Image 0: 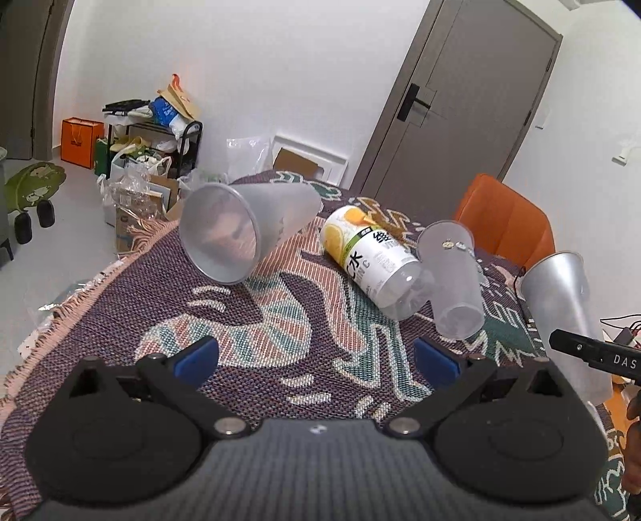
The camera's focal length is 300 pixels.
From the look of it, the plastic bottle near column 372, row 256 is 27.4 centimeters from the camera.
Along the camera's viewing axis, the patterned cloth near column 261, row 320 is 23.4 centimeters out.
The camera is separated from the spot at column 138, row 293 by 20.5 centimeters.
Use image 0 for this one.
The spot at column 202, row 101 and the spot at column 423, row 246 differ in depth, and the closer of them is the spot at column 423, row 246.
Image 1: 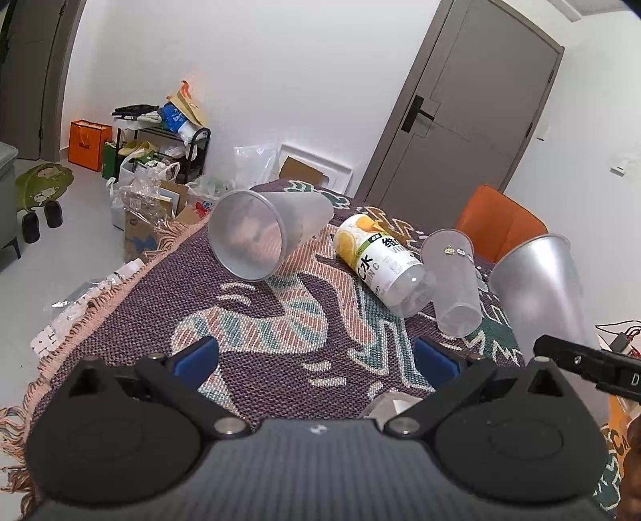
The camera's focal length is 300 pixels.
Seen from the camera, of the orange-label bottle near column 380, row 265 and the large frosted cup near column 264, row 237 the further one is the orange-label bottle.
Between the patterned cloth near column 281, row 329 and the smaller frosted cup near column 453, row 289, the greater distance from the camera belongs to the smaller frosted cup.
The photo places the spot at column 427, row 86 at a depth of 135.1 centimeters.
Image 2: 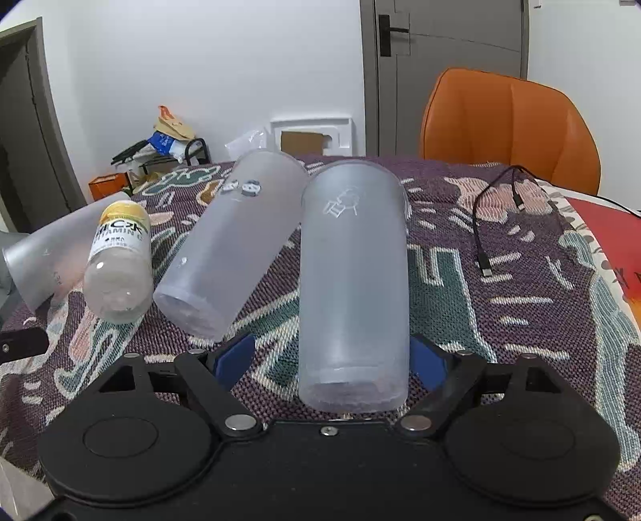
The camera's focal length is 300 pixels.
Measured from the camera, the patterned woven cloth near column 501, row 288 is 20.5 centimeters away.
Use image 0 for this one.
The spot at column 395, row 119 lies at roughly 146.0 centimeters from the camera.
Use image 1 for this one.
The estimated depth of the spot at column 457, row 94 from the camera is 134.5 centimeters.
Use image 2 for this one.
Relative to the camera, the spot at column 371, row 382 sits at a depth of 10.5 centimeters.
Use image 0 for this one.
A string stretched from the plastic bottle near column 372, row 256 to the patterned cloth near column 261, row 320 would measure 11.7 centimeters.
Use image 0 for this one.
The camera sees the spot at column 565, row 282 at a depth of 20.3 centimeters.
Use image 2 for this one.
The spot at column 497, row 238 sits 25.2 centimeters from the camera.
